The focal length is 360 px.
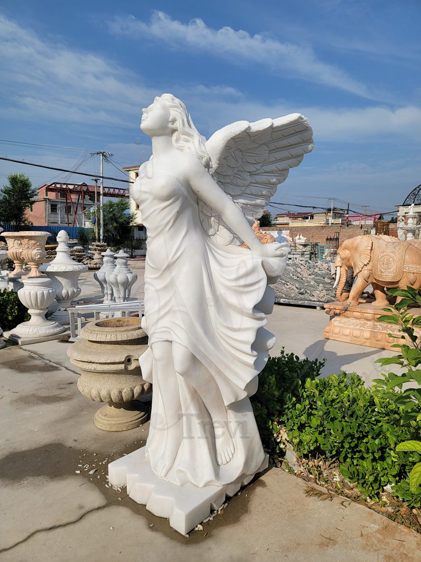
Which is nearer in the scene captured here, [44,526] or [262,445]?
[44,526]

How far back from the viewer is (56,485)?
226 centimetres

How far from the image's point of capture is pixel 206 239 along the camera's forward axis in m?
2.13

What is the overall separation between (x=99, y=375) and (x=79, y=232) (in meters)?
24.7

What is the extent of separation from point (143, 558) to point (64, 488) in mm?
786

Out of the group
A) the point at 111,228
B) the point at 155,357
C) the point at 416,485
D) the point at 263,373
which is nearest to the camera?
the point at 416,485

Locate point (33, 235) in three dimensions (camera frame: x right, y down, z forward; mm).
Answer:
(-3774, -965, 7766)

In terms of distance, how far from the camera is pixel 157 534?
1.83 metres

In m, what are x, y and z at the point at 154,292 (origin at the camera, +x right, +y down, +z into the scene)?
(-0.31, 0.06, 2.03)

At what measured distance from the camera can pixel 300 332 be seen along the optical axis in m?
6.09

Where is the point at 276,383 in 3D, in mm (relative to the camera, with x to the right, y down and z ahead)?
(468, 734, 2605)

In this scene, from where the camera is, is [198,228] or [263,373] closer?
[198,228]

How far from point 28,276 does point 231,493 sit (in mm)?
6341

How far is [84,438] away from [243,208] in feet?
6.91

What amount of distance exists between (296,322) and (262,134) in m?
5.06

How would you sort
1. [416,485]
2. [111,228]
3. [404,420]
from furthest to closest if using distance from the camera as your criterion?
1. [111,228]
2. [404,420]
3. [416,485]

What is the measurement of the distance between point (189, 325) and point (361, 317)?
4239mm

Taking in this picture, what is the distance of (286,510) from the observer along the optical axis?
199cm

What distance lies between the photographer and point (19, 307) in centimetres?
638

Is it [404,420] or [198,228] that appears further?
[198,228]

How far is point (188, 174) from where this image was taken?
191 cm

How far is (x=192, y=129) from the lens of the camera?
6.58ft

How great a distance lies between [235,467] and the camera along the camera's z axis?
207 centimetres
